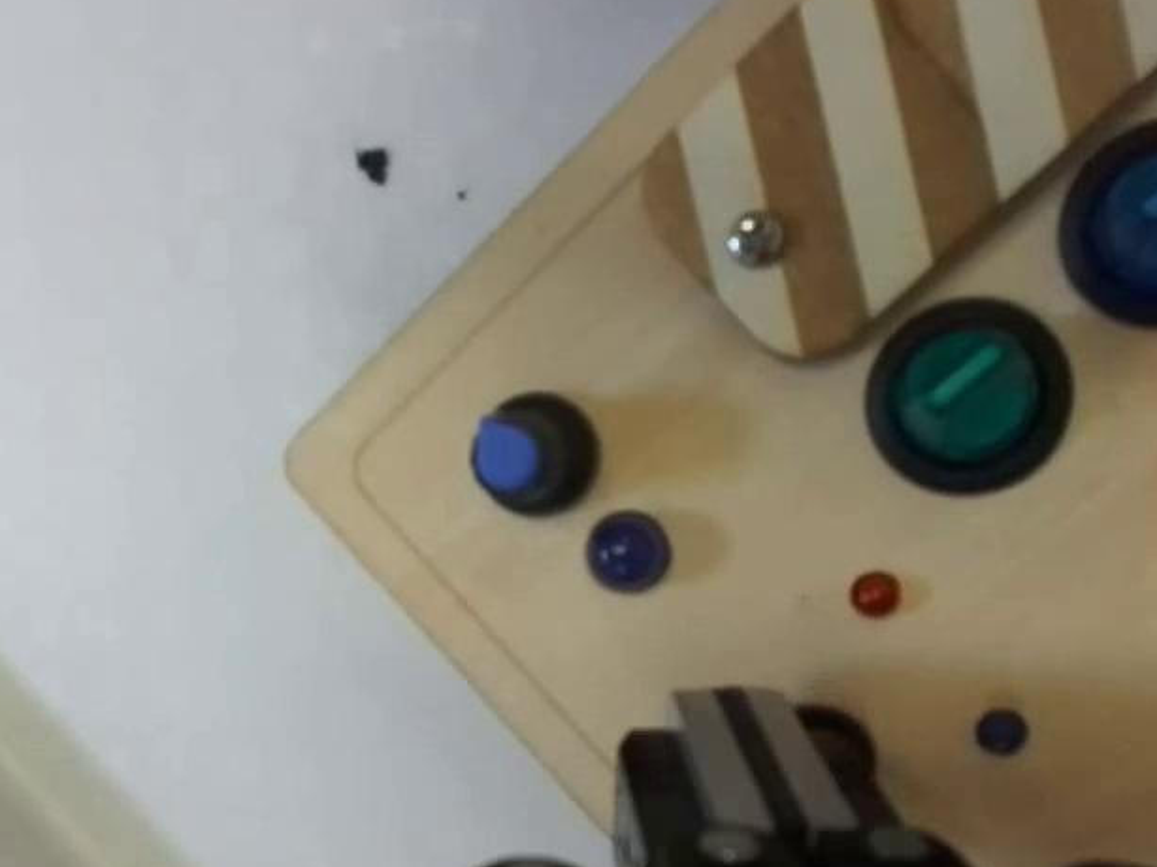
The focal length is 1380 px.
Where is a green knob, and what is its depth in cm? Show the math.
Location: (973, 396)
Edges: (899, 396), (1041, 396)
Apparent size = 1041 − 899 = 142 px
Physical size ≈ 1.6 cm
Depth = focal length × physical size ÷ apparent size = 1380 × 1.6 ÷ 142 = 15.5 cm
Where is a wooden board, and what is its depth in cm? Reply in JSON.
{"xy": [1082, 619], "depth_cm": 16.4}
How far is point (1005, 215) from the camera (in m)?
0.157
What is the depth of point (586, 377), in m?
0.174
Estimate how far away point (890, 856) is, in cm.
12.8
